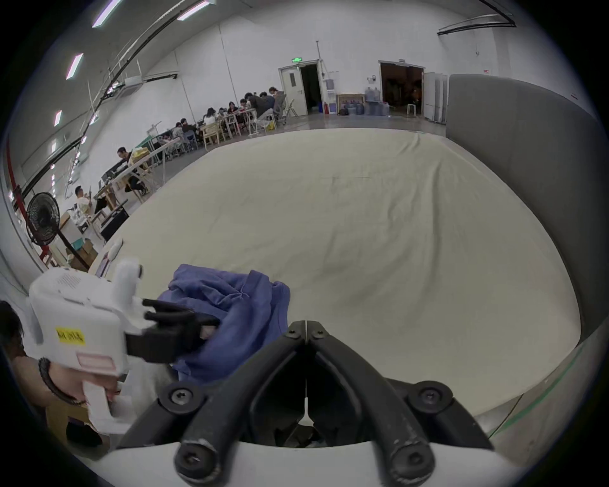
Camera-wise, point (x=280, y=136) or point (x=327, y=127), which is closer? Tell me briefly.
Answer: Point (x=280, y=136) is in front.
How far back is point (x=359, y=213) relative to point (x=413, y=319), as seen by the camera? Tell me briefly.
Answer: Depth difference is 18.3 cm.
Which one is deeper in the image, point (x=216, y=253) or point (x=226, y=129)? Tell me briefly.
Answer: Point (x=226, y=129) is farther.
